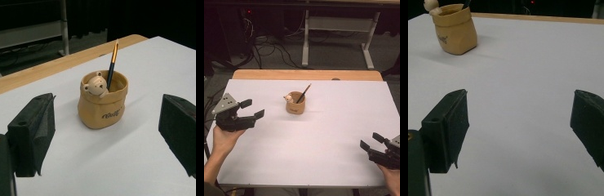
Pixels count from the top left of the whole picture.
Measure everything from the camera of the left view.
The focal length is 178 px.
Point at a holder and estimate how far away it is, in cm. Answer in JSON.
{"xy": [102, 106], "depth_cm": 27.9}
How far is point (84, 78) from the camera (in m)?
0.298
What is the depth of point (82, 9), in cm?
219.6
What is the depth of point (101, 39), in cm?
238.2
